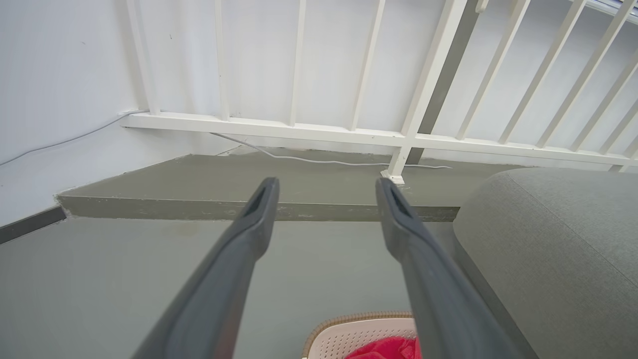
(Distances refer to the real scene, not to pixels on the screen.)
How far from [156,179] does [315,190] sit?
48.9 cm

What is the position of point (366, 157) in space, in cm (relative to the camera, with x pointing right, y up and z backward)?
(20.7, 5.7, -103.9)

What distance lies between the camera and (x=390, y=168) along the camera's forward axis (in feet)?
2.959

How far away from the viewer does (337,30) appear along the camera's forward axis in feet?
2.736

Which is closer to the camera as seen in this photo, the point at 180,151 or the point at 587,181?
the point at 587,181

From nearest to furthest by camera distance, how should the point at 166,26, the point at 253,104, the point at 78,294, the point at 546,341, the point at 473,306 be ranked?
1. the point at 473,306
2. the point at 546,341
3. the point at 78,294
4. the point at 166,26
5. the point at 253,104

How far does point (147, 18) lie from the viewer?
1.917ft

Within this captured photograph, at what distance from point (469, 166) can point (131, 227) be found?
130.4 cm

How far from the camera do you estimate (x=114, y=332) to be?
0.455 m

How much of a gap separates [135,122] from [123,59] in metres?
0.161

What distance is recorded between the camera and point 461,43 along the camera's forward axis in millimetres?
840

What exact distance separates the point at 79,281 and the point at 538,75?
1.396m

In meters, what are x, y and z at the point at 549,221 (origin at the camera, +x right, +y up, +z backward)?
(0.446, -0.097, -0.451)

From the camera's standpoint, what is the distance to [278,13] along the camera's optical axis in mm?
781

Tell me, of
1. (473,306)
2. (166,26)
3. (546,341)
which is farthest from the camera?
(166,26)

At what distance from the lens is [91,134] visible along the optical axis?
612 mm

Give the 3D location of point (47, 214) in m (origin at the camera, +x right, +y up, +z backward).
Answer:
(-0.718, -0.115, -0.610)

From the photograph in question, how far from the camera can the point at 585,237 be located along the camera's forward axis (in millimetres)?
401

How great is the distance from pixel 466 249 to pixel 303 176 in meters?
0.525

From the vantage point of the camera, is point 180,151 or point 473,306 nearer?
point 473,306

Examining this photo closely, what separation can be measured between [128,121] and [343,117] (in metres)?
0.720

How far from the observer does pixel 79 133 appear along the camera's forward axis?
0.590 metres

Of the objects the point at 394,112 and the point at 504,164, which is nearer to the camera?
the point at 394,112
